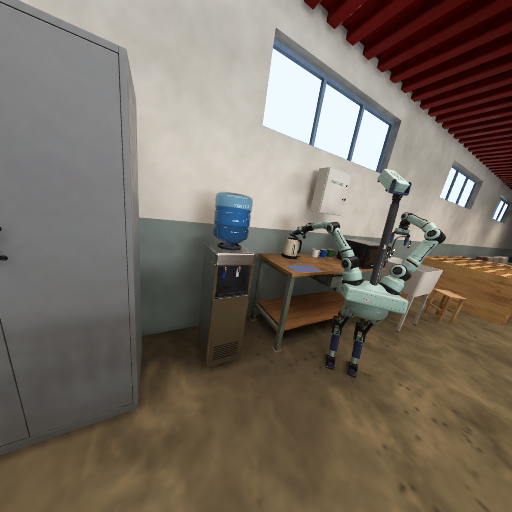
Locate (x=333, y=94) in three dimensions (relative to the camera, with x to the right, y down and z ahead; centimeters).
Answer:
(86.7, -180.7, 204.6)

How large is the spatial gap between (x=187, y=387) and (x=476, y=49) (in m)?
3.962

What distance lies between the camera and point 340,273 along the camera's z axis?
74.33 inches

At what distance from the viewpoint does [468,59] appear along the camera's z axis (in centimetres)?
181.5

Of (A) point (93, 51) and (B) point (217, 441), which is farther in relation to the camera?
(B) point (217, 441)

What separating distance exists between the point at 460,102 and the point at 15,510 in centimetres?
508.1

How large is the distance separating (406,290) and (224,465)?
101.22 inches

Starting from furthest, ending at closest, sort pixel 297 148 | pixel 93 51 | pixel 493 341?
pixel 493 341 → pixel 297 148 → pixel 93 51

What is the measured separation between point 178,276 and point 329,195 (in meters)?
1.768

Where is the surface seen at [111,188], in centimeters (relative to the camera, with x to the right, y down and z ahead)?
(-60.7, -28.4, 76.9)

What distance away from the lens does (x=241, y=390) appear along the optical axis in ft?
4.433

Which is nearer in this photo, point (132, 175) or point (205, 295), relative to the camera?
point (132, 175)

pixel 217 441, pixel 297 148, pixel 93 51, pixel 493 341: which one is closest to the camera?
pixel 93 51

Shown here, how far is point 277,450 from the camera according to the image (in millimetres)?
1045

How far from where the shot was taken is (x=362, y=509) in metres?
0.877

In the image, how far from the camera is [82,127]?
67.9 cm

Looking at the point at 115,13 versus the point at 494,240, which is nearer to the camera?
the point at 115,13

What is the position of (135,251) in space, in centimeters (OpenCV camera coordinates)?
(-65.1, -2.4, 98.7)

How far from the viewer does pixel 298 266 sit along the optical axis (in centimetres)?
175.6

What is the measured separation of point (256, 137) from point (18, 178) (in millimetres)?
1551

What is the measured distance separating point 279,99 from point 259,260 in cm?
162.1

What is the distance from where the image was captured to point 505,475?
1.087 meters

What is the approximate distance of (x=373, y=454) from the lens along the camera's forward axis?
109.3 cm
